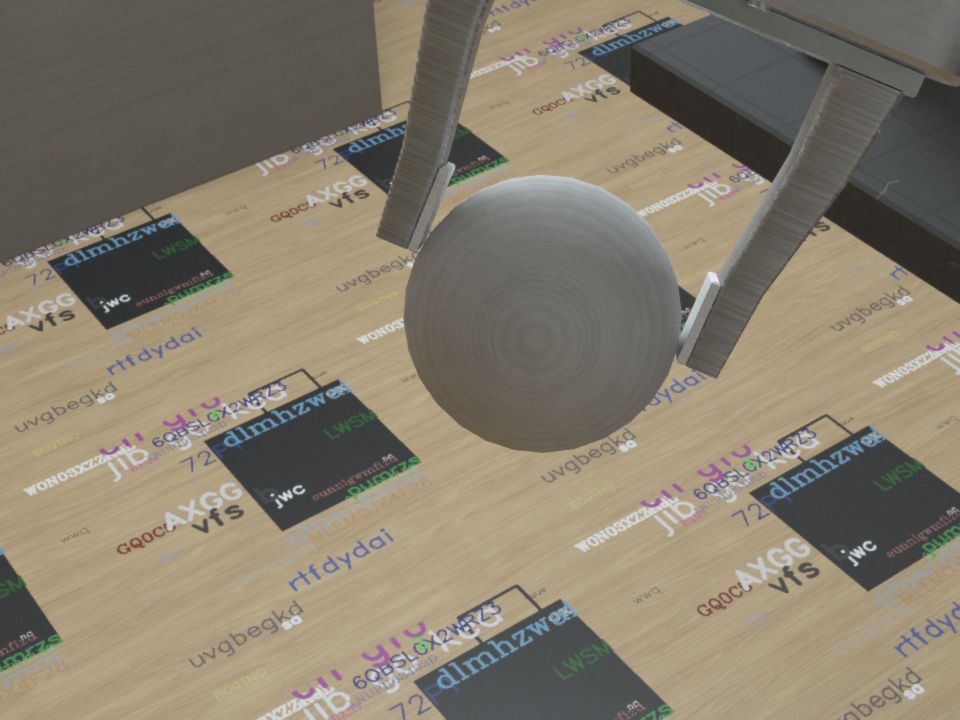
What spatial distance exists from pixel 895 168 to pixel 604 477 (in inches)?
37.11

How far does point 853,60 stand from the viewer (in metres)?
0.387

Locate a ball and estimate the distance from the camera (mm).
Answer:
(542, 314), 378 mm

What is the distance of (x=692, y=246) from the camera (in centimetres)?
198.6

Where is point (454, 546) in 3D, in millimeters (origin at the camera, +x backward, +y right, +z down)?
(-1628, -24, 178)

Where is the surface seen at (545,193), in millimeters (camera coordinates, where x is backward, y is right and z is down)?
(-392, 15, -38)

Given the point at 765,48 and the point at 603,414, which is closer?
the point at 603,414

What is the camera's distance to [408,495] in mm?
1684

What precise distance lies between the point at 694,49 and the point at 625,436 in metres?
0.906

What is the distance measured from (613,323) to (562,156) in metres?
1.781

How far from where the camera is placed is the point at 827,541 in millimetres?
1616

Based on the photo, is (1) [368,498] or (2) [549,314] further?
(1) [368,498]

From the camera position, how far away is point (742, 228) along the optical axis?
201.0cm

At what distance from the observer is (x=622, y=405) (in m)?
0.393

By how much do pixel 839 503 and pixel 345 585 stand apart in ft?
1.588

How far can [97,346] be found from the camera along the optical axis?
1.883 metres

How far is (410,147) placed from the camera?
0.397 metres

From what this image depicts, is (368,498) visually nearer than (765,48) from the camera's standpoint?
No
